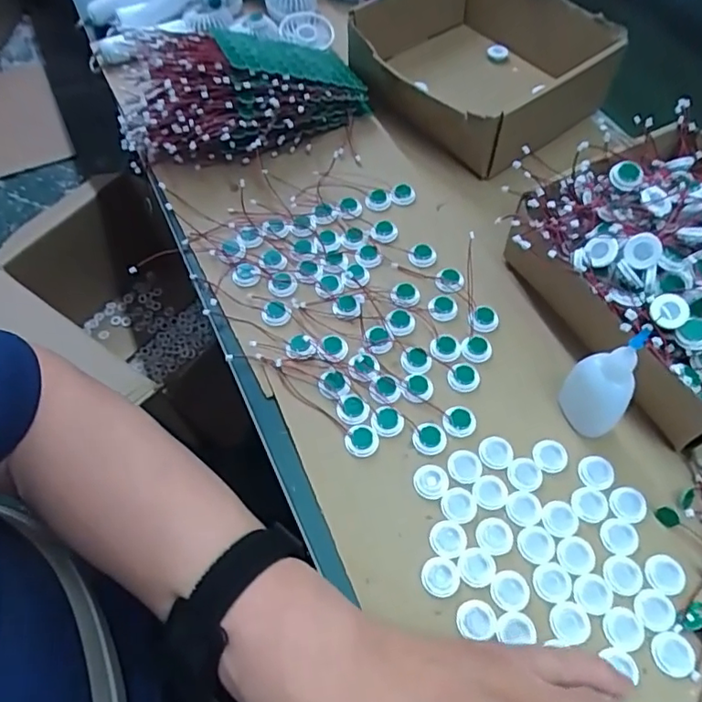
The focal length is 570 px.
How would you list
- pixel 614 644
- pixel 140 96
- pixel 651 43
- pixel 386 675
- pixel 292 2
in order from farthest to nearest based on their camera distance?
pixel 651 43, pixel 292 2, pixel 140 96, pixel 614 644, pixel 386 675

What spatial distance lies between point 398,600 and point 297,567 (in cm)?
8.6

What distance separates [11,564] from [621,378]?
38.4cm

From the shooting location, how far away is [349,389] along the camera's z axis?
1.346ft

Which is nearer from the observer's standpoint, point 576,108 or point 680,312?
point 680,312

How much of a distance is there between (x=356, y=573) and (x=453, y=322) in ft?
0.655

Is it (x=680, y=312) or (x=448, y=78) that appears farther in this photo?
(x=448, y=78)

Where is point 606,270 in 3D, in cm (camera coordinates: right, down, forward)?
(17.3, -5.5, 38.7)

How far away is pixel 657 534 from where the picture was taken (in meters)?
0.363

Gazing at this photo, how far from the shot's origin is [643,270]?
378 mm

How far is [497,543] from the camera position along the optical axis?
0.361 metres

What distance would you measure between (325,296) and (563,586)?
0.870ft

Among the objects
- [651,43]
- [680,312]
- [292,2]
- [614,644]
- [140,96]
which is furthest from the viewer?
[651,43]

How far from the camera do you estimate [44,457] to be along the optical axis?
0.296 m

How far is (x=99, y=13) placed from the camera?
678mm

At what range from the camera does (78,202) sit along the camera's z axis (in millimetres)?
1170

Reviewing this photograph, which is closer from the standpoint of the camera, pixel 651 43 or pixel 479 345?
pixel 479 345

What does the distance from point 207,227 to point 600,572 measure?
39.5 cm

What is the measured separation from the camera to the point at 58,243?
1.258 meters

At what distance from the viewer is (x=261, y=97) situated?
503 mm

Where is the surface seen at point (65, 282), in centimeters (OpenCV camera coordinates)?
(-67.0, -16.0, 133.7)

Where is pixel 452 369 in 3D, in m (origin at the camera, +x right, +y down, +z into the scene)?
(0.076, 0.014, 0.425)

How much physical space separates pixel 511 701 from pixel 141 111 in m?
0.498
